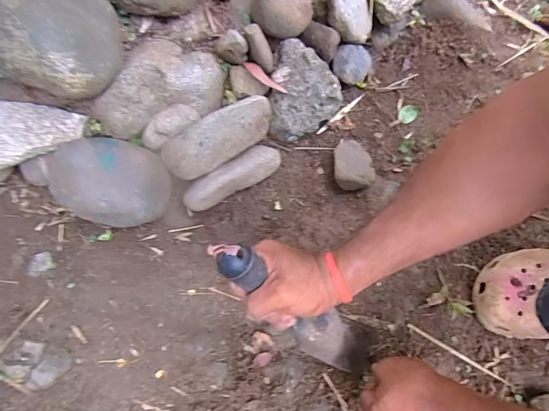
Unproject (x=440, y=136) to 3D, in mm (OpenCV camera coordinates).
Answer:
(252, -104, 585)

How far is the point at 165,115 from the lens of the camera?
1.711 ft

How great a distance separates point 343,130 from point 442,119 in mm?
152

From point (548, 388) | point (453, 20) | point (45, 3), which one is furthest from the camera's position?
point (453, 20)

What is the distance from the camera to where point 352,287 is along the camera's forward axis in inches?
14.20

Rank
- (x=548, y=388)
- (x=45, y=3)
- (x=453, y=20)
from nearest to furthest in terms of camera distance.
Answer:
1. (x=45, y=3)
2. (x=548, y=388)
3. (x=453, y=20)

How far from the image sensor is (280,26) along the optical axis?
55.0 cm

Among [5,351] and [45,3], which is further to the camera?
[5,351]

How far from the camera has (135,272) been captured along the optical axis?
1.681ft

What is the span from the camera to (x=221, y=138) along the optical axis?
527mm

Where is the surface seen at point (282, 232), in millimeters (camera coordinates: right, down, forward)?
(11, 39, 550)

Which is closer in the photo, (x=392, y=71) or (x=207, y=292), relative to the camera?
(x=207, y=292)

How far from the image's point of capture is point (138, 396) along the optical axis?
46.0 centimetres

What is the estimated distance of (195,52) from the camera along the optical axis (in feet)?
1.831

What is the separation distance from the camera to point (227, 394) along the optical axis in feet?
1.513

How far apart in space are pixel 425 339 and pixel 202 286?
295 mm

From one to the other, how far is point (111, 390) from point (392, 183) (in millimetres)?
463

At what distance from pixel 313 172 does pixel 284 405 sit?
317 millimetres

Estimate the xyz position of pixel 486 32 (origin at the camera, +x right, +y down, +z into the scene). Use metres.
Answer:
(0.338, -0.277, 0.615)

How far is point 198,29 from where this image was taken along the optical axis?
0.568 metres

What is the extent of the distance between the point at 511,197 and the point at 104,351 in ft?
1.554

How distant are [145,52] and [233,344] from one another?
1.317 ft

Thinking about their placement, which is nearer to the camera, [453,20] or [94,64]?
[94,64]
